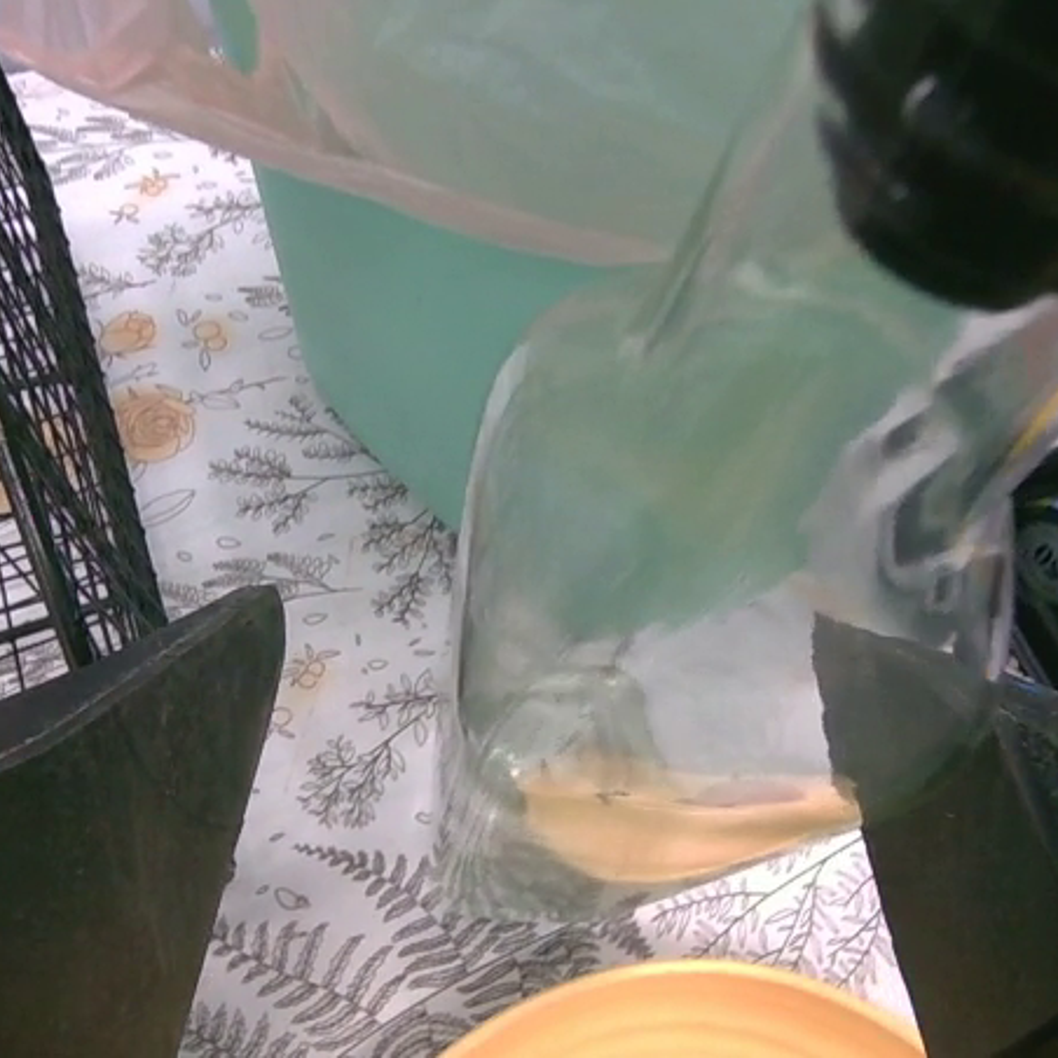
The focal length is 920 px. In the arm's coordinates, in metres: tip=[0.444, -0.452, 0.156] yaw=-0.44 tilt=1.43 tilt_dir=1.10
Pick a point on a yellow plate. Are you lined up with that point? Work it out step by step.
Yellow plate: pixel (668, 1010)
Spot straight below the gripper: (475, 802)
Gap right in the picture ≈ 0.048 m
Gap up in the picture ≈ -0.051 m
Picture right, in the arm's axes = (cos(yaw), sin(yaw)) = (cos(-0.44), sin(-0.44)) = (0.905, -0.426)
Picture up, in the arm's axes = (-sin(yaw), cos(yaw)) = (0.426, 0.905)
Move = gap right × picture right + gap up × picture up = 0.048 × (0.905, -0.426) + (-0.051) × (0.426, 0.905) = (0.022, -0.067) m
New position = tip + move = (0.444, -0.452) + (0.022, -0.067) = (0.466, -0.519) m
Distance to move = √(0.022² + (-0.067)²) = 0.071 m
Lined up (within 0.02 m)? 0.071 ≥ 0.02, so no
